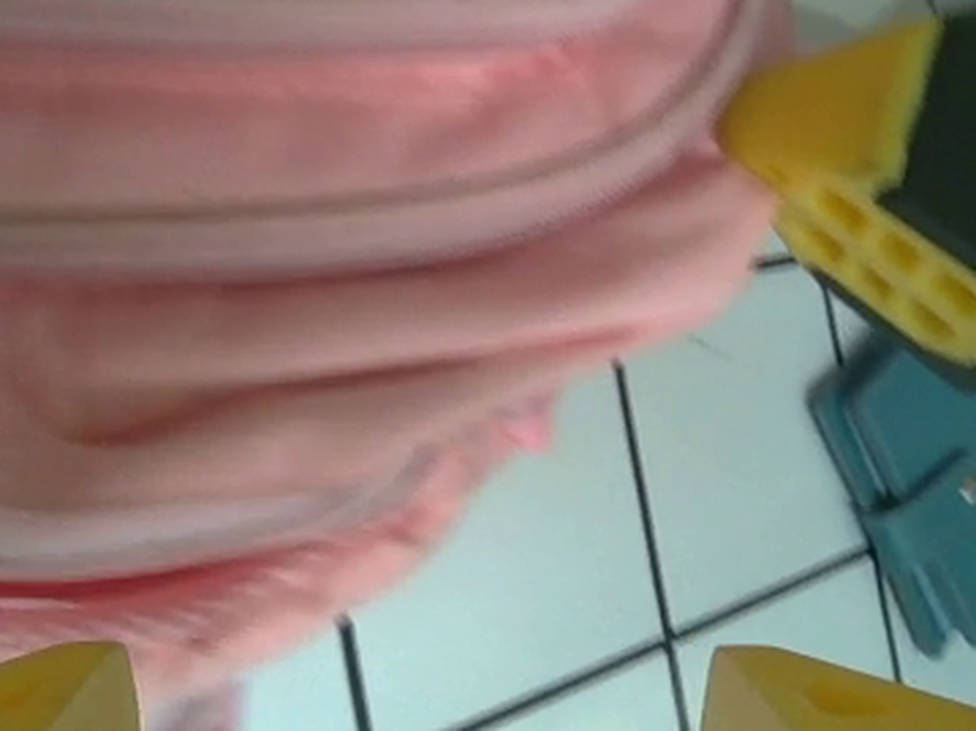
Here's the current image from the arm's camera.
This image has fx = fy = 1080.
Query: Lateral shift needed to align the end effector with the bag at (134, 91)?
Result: Left by 42mm.
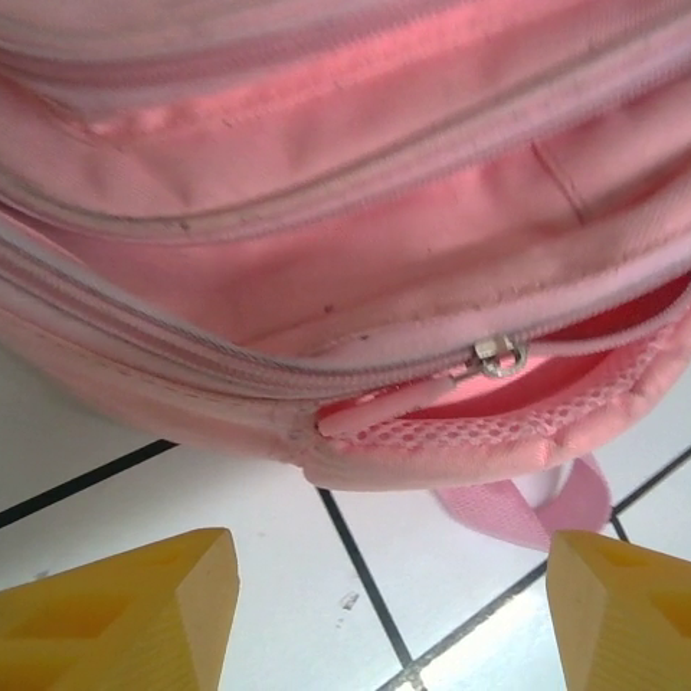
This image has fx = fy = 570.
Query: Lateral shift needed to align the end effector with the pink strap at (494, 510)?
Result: Right by 37mm.
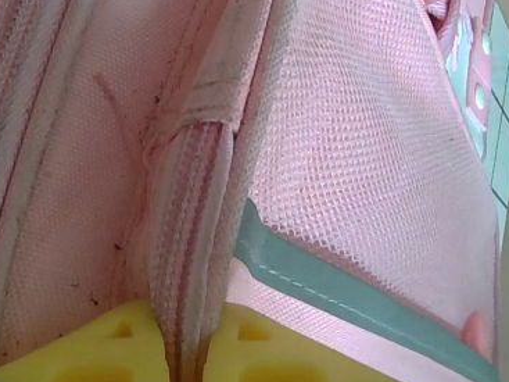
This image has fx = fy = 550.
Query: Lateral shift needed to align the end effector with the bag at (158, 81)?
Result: Left by 6mm.
